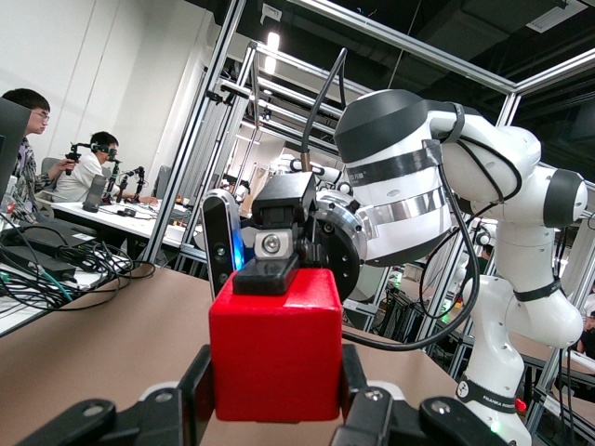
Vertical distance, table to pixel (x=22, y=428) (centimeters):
0.0
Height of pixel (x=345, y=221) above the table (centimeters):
39.9
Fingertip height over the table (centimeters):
32.6
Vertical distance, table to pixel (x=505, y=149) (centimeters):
56.8
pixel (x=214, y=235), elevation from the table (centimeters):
36.3
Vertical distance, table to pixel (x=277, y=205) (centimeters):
39.4
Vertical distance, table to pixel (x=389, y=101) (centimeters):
52.8
